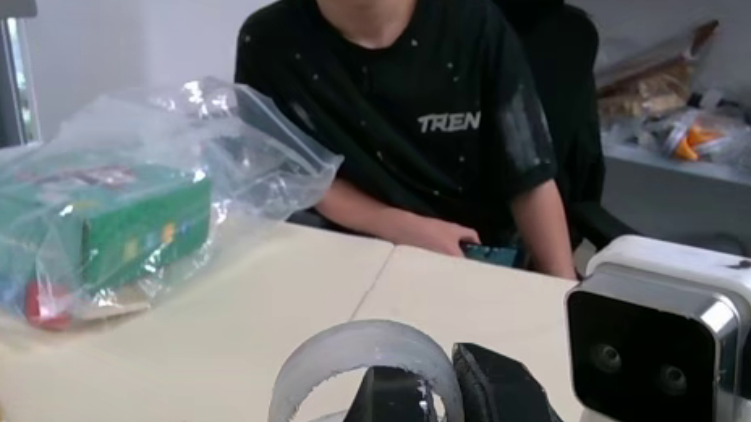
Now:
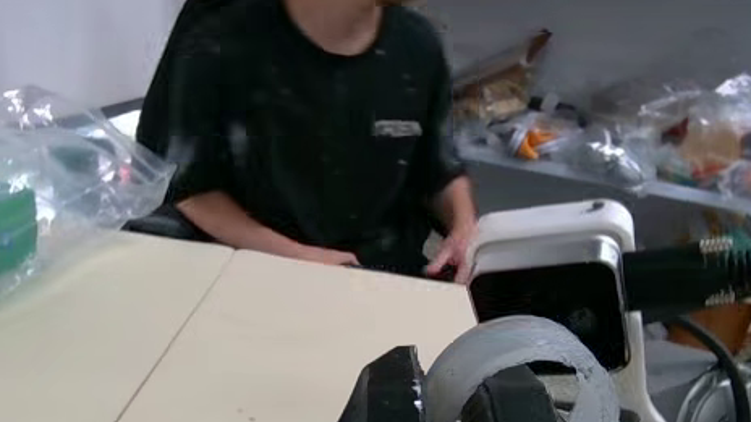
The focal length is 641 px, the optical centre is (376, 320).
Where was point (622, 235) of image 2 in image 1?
moved
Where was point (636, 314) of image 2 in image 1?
moved
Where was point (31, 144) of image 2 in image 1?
[209, 134]
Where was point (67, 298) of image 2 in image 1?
[238, 286]
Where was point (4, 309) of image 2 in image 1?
[181, 294]
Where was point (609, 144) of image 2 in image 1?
out of view
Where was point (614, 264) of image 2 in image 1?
moved
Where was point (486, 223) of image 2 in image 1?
moved
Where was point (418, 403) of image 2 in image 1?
on the gripper
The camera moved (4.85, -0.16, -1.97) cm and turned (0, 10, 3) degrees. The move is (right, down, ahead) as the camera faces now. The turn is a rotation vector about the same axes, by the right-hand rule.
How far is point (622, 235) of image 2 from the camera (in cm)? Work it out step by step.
In image 1: it moved, so can't triangulate
Depth: about 16.7 cm
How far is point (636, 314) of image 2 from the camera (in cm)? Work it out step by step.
In image 1: it moved, so can't triangulate
Depth: about 17.4 cm
